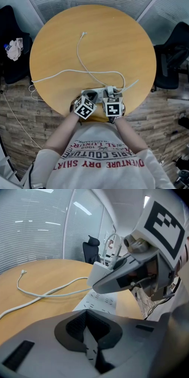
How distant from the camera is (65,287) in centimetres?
19.5

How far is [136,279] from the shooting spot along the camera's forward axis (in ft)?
0.243

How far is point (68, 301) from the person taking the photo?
146 mm

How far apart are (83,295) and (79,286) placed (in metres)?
0.059

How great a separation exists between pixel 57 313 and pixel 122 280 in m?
0.152

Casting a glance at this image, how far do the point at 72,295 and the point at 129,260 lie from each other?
0.575 feet

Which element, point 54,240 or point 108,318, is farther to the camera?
point 54,240

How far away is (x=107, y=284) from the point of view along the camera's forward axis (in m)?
0.097

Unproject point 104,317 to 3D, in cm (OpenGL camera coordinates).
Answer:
(1.6, -4.8, -7.2)

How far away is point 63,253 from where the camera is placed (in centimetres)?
69.3

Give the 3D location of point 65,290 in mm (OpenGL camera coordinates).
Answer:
(-103, -25, -181)

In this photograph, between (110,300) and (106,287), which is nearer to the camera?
(106,287)

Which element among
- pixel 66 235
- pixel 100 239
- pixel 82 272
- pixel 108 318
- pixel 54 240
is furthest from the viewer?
pixel 100 239

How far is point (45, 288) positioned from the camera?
158mm

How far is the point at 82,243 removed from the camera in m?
0.759

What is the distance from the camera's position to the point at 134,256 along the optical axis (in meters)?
0.078

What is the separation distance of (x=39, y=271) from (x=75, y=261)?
431 millimetres

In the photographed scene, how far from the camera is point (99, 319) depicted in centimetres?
7.0

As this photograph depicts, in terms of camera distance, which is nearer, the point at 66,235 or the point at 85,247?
the point at 66,235

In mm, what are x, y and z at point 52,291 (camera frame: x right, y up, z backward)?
(-138, -27, -151)

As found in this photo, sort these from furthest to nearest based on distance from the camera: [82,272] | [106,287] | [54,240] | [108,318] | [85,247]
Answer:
[85,247]
[54,240]
[82,272]
[106,287]
[108,318]

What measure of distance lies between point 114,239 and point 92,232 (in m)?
2.314

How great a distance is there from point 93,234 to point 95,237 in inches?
5.78
